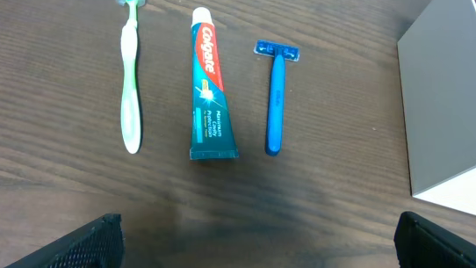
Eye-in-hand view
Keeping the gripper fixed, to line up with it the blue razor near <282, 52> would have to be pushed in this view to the left.
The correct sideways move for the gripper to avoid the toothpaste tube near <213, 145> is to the right.
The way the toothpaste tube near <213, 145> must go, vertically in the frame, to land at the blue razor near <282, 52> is up.
